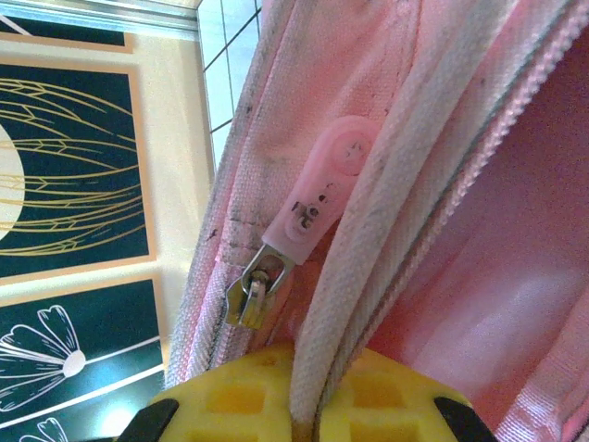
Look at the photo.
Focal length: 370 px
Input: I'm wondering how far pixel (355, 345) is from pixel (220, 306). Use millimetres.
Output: 34 millimetres.
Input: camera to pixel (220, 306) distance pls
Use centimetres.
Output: 8.3 centimetres.
